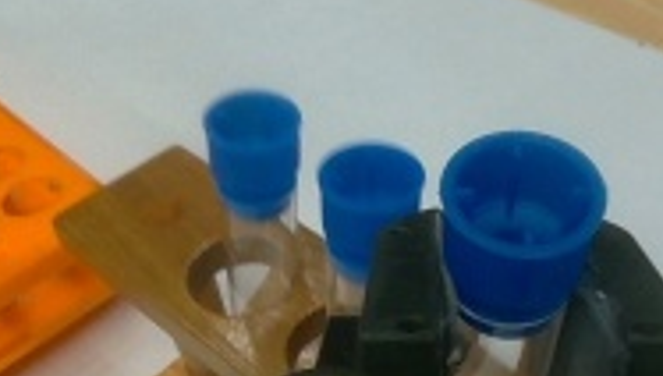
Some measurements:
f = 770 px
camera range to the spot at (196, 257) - 165 millimeters
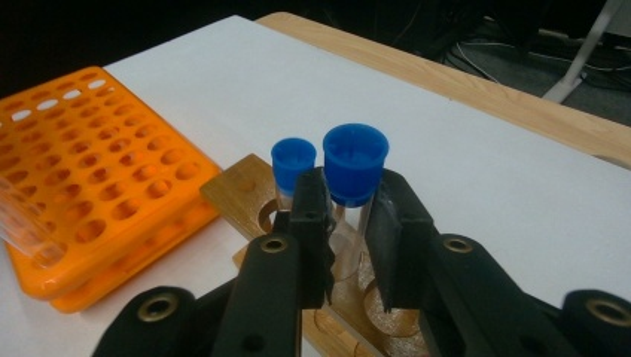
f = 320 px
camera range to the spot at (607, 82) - 1438 millimeters
